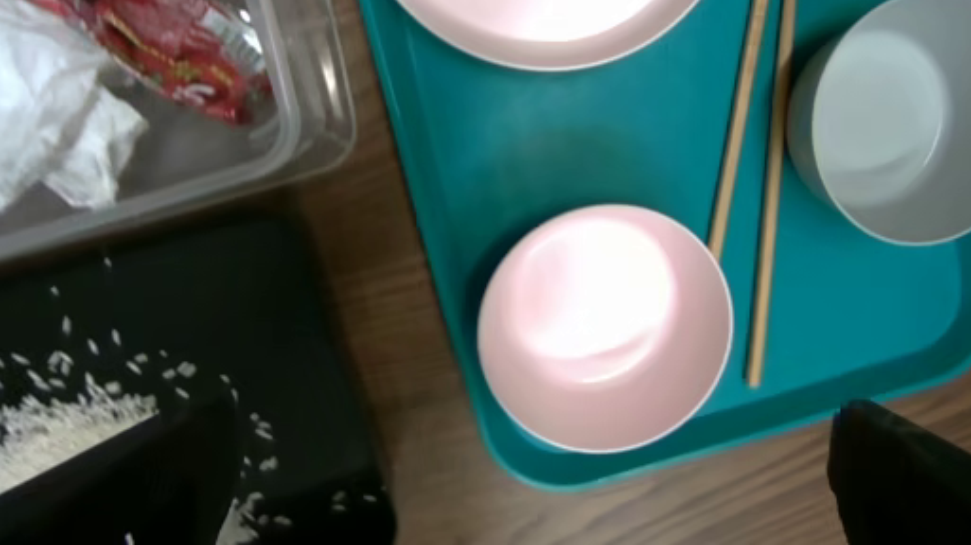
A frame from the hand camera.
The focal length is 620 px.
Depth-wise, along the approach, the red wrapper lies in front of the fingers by 20 centimetres.
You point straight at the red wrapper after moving 16 centimetres to the left and 2 centimetres up.
